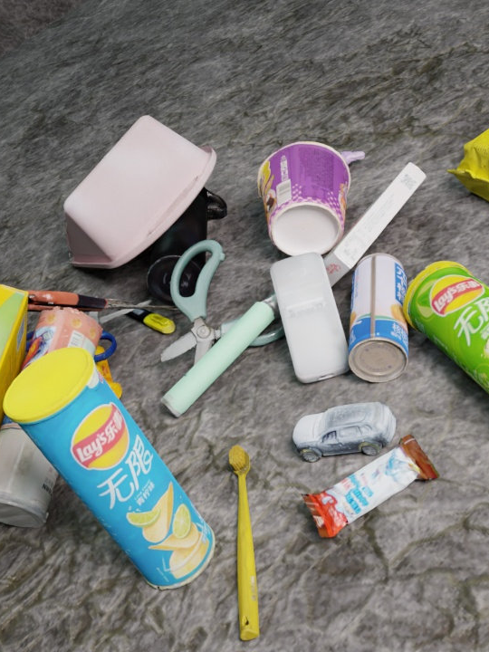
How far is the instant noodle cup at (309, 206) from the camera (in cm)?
96.0
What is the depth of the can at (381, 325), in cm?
78.6
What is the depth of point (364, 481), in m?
0.64
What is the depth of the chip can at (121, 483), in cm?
64.0
